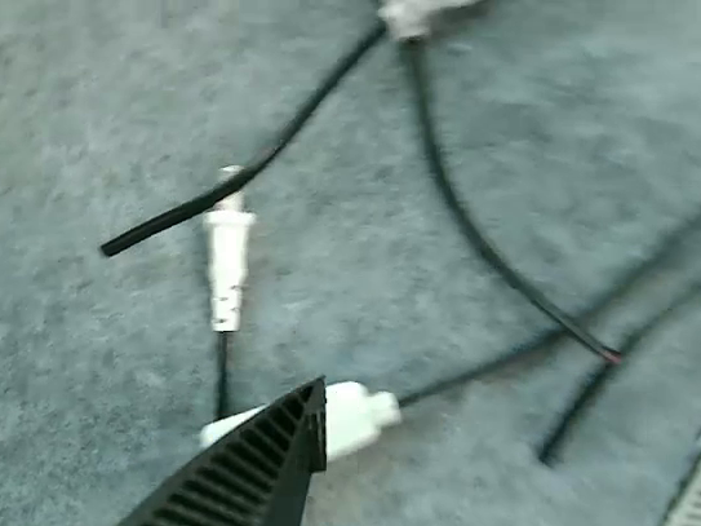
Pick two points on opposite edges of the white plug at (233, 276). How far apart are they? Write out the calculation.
Actual span ≈ 4.5 cm
Opposite edges: (228, 197), (237, 329)
Span in the image = √((237 − 228)² + (329 − 197)²) = 132 px
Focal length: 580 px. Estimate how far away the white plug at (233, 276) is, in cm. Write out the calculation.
Distance from the camera = focal length × actual span ÷ span in the image = 580 × 4.5 ÷ 132 = 19.8 cm
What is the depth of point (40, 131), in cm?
22.1
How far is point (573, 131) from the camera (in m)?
0.192
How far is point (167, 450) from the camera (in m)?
0.200
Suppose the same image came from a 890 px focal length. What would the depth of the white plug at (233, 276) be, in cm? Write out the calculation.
Distance from the camera = focal length × actual span ÷ span in the image = 890 × 4.5 ÷ 132 = 30.3 cm
